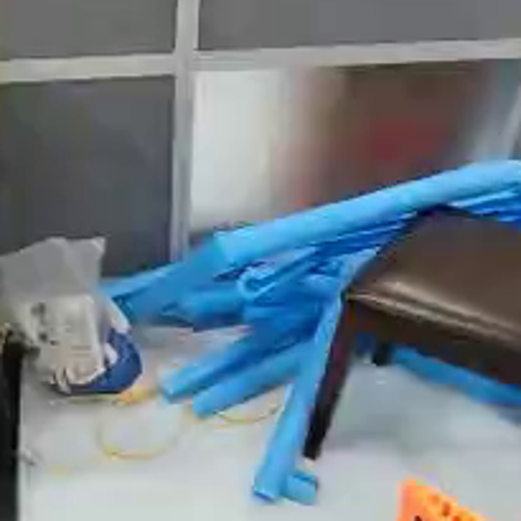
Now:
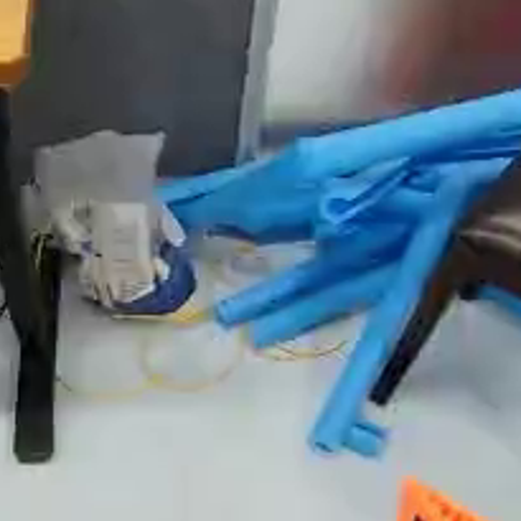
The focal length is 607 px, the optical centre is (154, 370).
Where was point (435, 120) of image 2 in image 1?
[323, 215]
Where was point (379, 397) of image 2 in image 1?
[309, 451]
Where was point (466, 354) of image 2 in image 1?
[383, 411]
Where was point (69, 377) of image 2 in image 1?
[32, 454]
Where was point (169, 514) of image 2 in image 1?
out of view
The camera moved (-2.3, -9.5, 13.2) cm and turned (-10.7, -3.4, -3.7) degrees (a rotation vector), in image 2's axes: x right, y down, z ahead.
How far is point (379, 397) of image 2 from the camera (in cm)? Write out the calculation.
In image 1: (309, 451)
Lens distortion: small
Without the rotation = (309, 451) rotated by (10.7, 3.4, 3.7) degrees = (345, 349)
Disparity in y = 349 − 397 = -48 px
Pixels from centre = 349 − 370 = -21 px
Depth = (focal length × move down − pixels from centre × move ahead) ÷ disparity = (607 × (-9.5) − (-21) × 13.2) ÷ (-48) = (-5766.5 − (-277.2)) ÷ (-48) = -5489.3 ÷ (-48) = 114.4 cm
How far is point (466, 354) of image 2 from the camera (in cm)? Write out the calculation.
In image 1: (383, 411)
Lens distortion: small
Without the rotation = (383, 411) rotated by (10.7, 3.4, 3.7) degrees = (426, 313)
Disparity in y = 313 − 354 = -41 px
Pixels from centre = 313 − 370 = -57 px
Depth = (focal length × move down − pixels from centre × move ahead) ÷ disparity = (607 × (-9.5) − (-57) × 13.2) ÷ (-41) = (-5766.5 − (-752.4)) ÷ (-41) = -5014.1 ÷ (-41) = 122.3 cm
